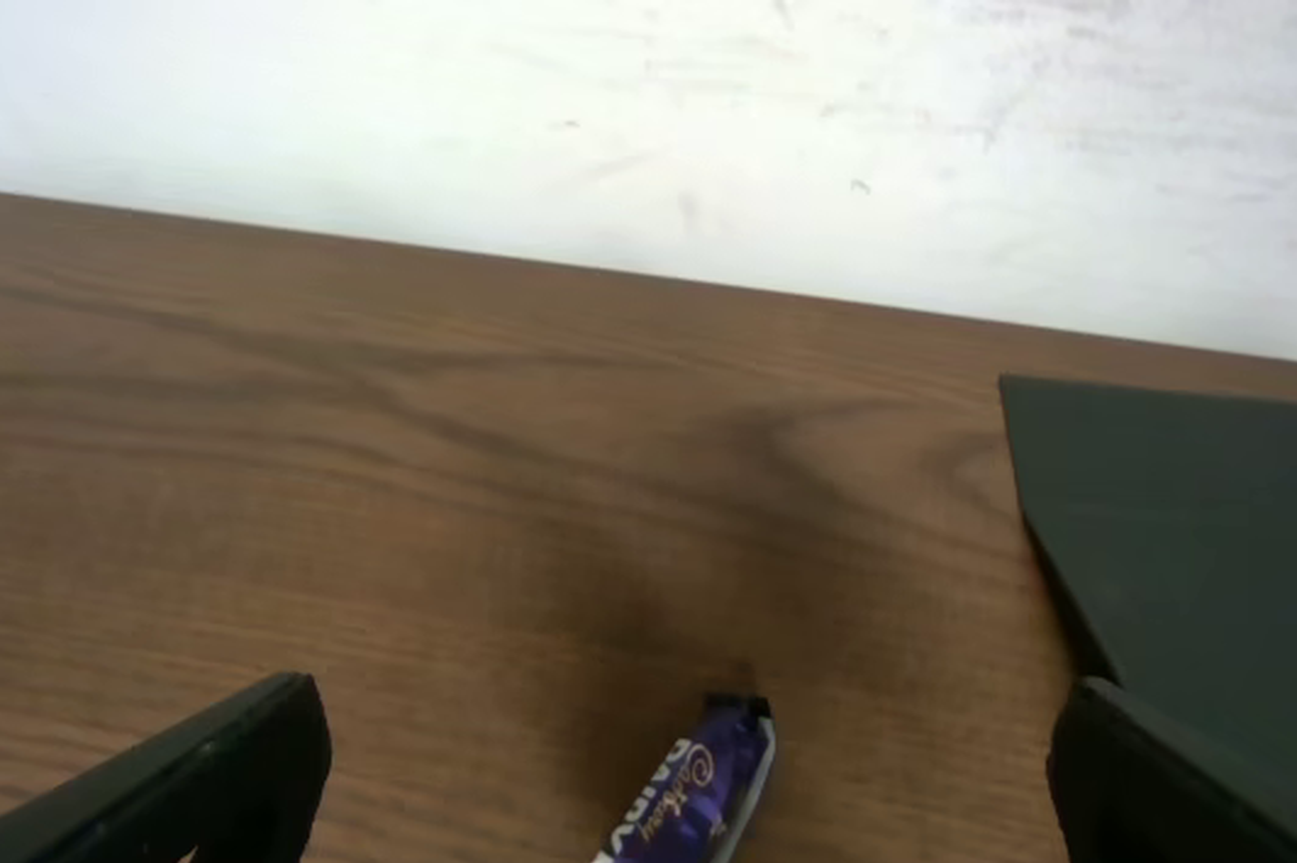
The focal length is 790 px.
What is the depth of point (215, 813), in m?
0.075
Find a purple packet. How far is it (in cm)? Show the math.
Position in the image: (681, 830)
Endpoints: (656, 775), (740, 834)
Span in the image = sqrt((740 - 656)**2 + (834 - 775)**2) = 103 px
True span ~ 3.2 cm
Depth = focal length * true span / span in the image = 790 * 3.2 / 103 = 24.5 cm
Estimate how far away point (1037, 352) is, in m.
0.405
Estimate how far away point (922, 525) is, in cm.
33.9
